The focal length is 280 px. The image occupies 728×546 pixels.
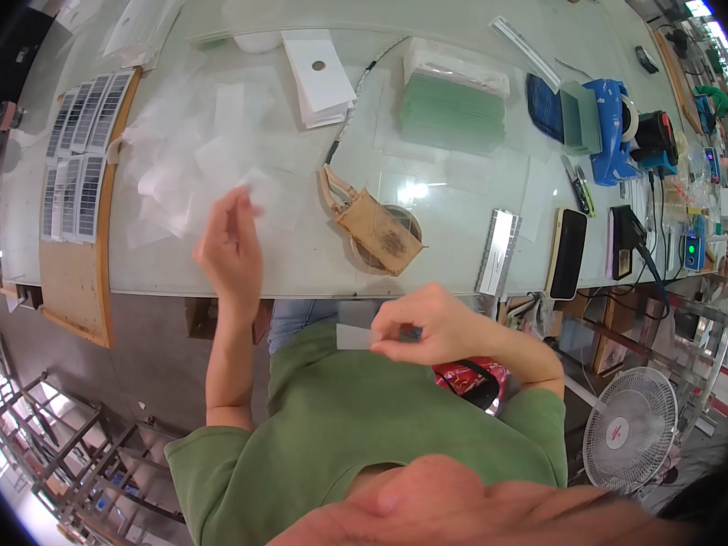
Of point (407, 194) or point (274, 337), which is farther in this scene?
point (274, 337)

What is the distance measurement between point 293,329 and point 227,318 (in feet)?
0.754

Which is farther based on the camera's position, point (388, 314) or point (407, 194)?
point (407, 194)

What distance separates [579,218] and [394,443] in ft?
1.526

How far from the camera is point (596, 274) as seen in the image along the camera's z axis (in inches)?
16.77

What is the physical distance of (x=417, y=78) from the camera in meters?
0.290

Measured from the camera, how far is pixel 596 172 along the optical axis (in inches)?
14.77

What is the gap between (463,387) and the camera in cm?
80.6

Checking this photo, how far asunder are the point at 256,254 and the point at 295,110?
0.209 metres

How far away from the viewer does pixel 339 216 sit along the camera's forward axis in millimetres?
328

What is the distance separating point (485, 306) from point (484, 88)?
31.94 inches

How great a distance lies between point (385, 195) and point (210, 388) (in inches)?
13.89

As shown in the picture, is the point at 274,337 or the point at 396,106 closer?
the point at 396,106

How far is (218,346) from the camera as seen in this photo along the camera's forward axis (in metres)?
0.300

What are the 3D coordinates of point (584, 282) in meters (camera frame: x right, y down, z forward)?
(0.441, 0.022, 0.429)

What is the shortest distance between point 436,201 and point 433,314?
18.9cm

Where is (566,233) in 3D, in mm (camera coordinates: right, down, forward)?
(345, -66, 380)

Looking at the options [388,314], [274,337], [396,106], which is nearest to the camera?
[388,314]

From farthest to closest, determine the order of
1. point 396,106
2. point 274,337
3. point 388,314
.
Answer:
point 274,337
point 396,106
point 388,314

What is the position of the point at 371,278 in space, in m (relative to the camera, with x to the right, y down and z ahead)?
(0.010, 0.008, 0.380)

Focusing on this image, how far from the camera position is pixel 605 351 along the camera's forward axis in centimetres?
87.0

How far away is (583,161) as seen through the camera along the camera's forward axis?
1.239 feet

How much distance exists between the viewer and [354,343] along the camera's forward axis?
0.303 metres
